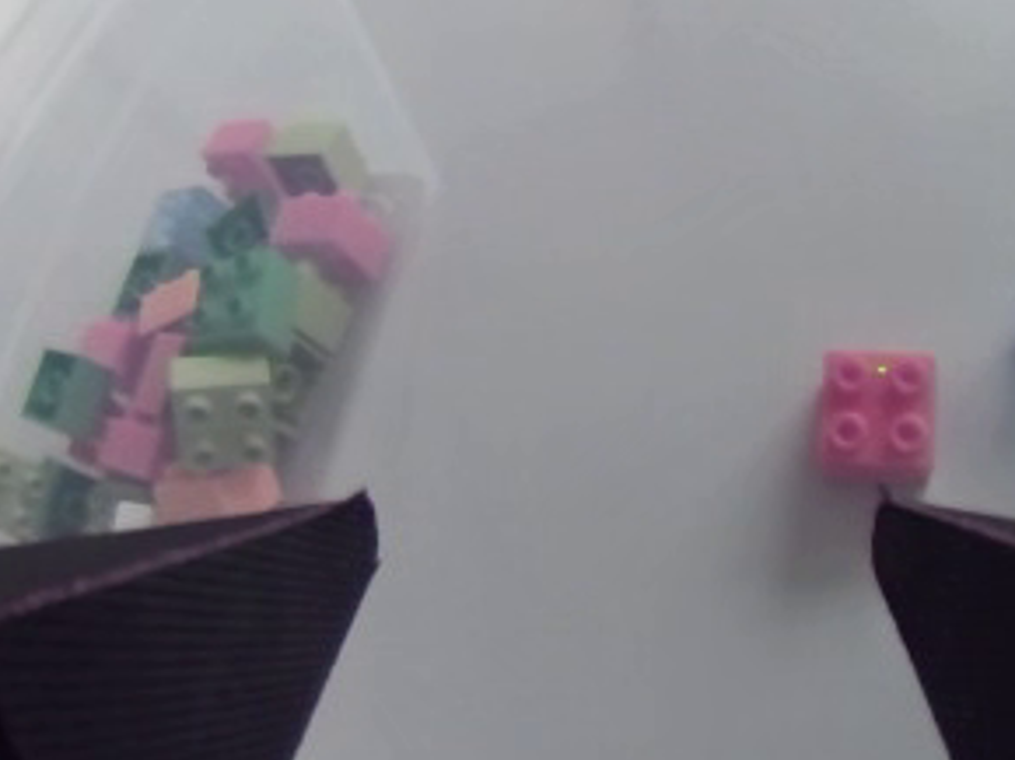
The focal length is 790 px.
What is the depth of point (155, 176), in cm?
16.3
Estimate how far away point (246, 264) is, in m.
0.21
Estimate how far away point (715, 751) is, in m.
0.19
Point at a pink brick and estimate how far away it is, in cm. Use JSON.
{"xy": [876, 401], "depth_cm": 20.3}
